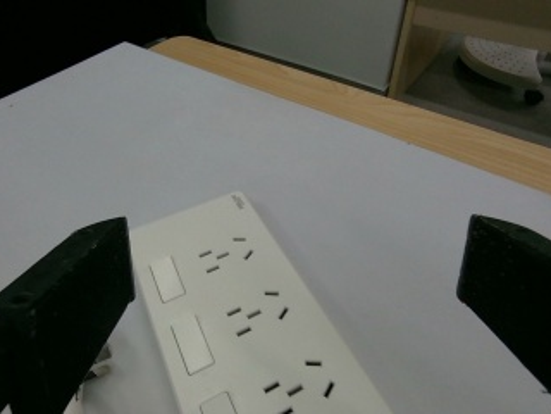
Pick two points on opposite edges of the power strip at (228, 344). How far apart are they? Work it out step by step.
Physical size ≈ 8.5 cm
Edge pixels: (172, 383), (308, 290)
Size in the image = √((308 − 172)² + (383 − 290)²) = 165 px
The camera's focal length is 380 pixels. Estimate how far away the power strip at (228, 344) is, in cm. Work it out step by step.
Distance = focal length × physical size ÷ size in the image = 380 × 8.5 ÷ 165 = 19.6 cm
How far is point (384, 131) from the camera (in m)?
0.383
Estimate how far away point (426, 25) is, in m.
1.235
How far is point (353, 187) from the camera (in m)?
0.302
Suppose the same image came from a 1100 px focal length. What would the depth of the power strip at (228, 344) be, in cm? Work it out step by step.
Distance = focal length × physical size ÷ size in the image = 1100 × 8.5 ÷ 165 = 56.7 cm
